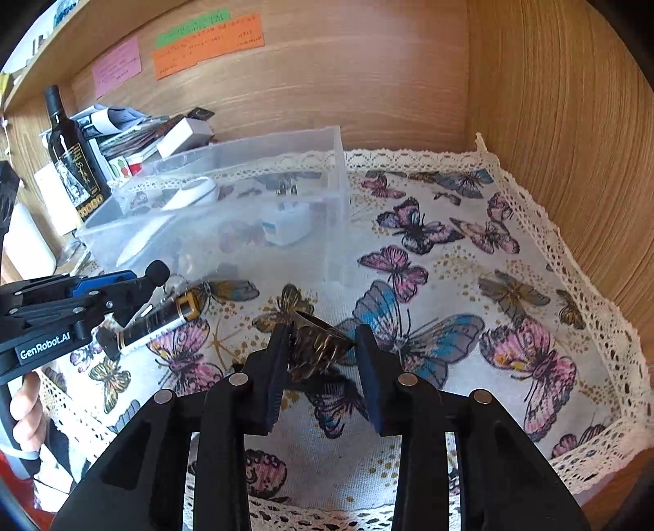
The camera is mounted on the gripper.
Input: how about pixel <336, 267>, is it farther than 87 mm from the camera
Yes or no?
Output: Yes
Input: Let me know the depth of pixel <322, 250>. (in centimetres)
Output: Approx. 16.5 cm
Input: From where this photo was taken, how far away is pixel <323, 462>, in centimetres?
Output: Approx. 9.9 cm
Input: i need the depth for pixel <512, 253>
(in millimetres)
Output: Approx. 188 mm
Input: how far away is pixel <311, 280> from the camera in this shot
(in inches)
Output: Approx. 7.4 in
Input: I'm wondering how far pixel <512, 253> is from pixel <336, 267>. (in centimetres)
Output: Approx. 17.1 cm
